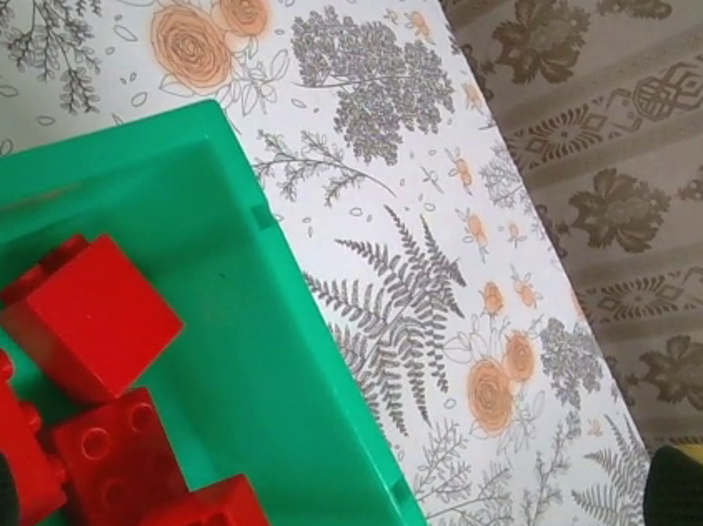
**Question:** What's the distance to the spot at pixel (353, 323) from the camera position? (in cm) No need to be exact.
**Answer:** 30 centimetres

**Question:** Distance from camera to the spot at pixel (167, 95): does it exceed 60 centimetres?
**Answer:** Nope

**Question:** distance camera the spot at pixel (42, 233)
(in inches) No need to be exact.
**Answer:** 8 inches

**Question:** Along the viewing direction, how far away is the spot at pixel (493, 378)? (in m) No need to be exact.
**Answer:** 0.37 metres

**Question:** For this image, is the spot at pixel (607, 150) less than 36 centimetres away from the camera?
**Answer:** Nope

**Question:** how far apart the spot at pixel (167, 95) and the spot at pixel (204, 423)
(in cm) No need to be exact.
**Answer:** 13 centimetres

